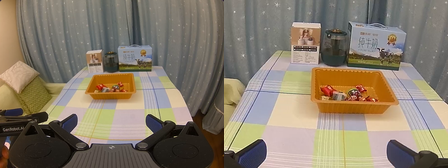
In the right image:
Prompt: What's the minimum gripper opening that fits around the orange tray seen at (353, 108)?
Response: 27.9 centimetres

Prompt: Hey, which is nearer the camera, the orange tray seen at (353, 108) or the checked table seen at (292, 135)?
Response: The checked table

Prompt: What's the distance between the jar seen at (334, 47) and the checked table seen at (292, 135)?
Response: 50.6 centimetres

